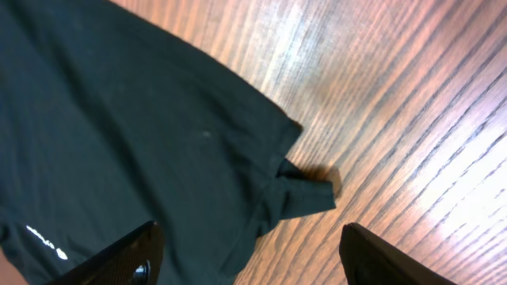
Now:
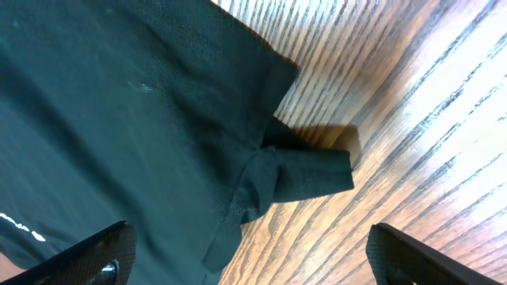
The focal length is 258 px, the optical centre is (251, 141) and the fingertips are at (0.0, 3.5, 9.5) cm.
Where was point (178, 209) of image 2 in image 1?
[205, 225]
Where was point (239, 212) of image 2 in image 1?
[256, 225]
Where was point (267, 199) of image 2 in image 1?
[276, 216]
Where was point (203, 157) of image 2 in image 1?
[236, 182]
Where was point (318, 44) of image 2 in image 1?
[315, 116]
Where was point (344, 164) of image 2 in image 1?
[329, 190]
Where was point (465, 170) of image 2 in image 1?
[406, 199]
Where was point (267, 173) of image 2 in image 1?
[278, 196]
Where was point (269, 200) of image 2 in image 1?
[278, 217]
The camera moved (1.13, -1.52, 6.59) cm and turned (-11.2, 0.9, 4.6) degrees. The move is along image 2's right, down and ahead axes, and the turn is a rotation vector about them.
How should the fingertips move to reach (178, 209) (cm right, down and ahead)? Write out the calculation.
In image 1: (205, 225)
Lens distortion: small
Corrected for the turn = (205, 225) rotated by (11.2, -0.9, -4.6) degrees = (208, 175)
Disparity in y = 175 - 209 = -34 px
Pixels from centre = 175 - 141 = 34 px
Depth = (focal length * move down - pixels from centre * move ahead) / disparity = (258 * (-1.52) - 34 * 6.59) / (-34) = (-392.16 - 224.06) / (-34) = -616.22 / (-34) = 18.1 cm
Right of the camera = (x - centre x) * depth / focal length = (178 - 251) * 18.1 / 258 = -5.1 cm
Down from the camera = (y - centre y) * depth / focal length = (209 - 141) * 18.1 / 258 = 4.8 cm
Offset = (right, down, depth) - fingertips = (-5.1, 4.8, 18.1) - (0.0, 3.5, 9.5) = (-5.1, 1.3, 8.6) cm
If I closed now, would that point be between the fingertips? no
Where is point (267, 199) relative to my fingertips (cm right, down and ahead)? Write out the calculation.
In image 1: (276, 216)
Lens distortion: small
Corrected for the turn = (276, 216) rotated by (11.2, -0.9, -4.6) degrees = (275, 162)
Disparity in y = 162 - 199 = -37 px
Pixels from centre = 162 - 141 = 21 px
Depth = (focal length * move down - pixels from centre * move ahead) / disparity = (258 * (-1.52) - 21 * 6.59) / (-37) = (-392.16 - 138.39) / (-37) = -530.55 / (-37) = 14.3 cm
Right of the camera = (x - centre x) * depth / focal length = (267 - 251) * 14.3 / 258 = 0.9 cm
Down from the camera = (y - centre y) * depth / focal length = (199 - 141) * 14.3 / 258 = 3.2 cm
Offset = (right, down, depth) - fingertips = (0.9, 3.2, 14.3) - (0.0, 3.5, 9.5) = (0.9, -0.3, 4.8) cm
If I closed now, would that point be between the fingertips? no
